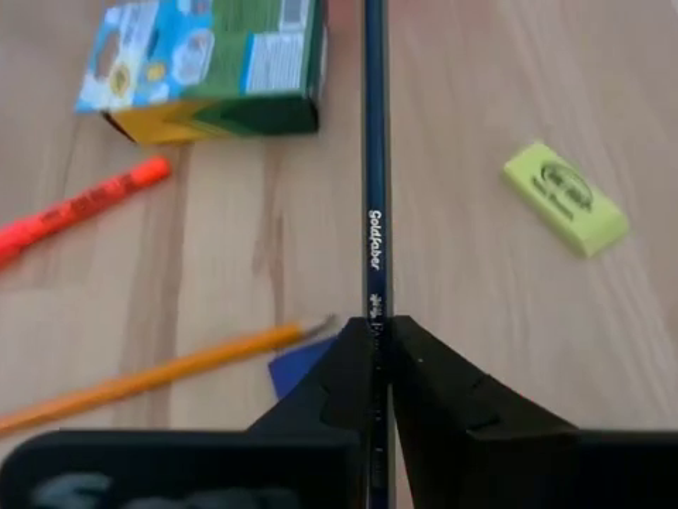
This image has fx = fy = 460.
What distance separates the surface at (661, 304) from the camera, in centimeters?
around 16.4 cm

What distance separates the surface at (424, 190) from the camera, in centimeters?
around 19.8 cm

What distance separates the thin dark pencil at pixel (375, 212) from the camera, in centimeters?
around 11.1 cm

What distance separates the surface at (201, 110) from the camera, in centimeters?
around 21.1 cm

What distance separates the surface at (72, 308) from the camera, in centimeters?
around 20.6 cm

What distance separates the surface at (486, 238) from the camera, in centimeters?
around 18.5 cm

